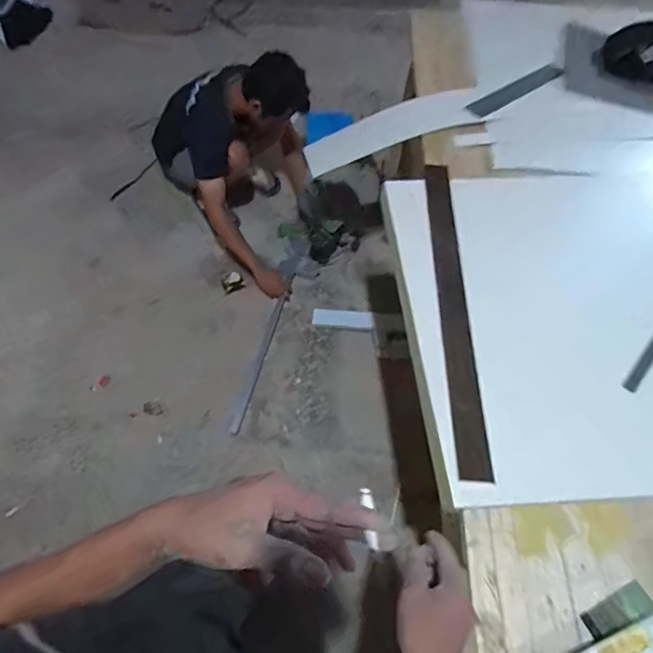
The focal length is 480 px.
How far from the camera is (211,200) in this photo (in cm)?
172.2

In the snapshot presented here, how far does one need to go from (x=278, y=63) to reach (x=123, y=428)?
1239mm

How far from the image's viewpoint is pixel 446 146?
1.092 meters

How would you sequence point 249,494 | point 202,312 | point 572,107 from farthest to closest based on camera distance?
point 202,312 > point 572,107 > point 249,494

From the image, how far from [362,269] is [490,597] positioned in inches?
49.27

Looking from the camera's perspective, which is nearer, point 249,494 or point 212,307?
point 249,494

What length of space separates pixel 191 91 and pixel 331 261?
774mm

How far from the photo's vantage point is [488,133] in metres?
1.131

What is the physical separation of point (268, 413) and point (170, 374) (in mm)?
351

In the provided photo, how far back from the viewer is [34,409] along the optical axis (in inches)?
59.82

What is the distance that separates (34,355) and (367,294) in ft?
3.852

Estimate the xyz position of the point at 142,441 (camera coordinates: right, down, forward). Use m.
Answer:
(-0.585, 0.363, 1.491)

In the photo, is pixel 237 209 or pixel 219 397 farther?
pixel 237 209

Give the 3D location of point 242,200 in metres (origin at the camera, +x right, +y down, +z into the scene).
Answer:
(-0.351, -0.524, 1.924)

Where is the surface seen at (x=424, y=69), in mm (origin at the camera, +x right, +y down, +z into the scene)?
(273, -720, 1313)

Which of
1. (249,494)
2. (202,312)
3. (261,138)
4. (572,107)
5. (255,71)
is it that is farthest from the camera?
(202,312)

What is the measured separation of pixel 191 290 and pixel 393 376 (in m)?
0.819

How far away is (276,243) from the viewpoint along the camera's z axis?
74.39 inches

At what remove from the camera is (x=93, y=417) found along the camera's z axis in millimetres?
1517

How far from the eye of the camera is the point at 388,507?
4.670 feet

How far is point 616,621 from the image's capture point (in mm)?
661

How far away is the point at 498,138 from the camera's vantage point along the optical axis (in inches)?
44.46
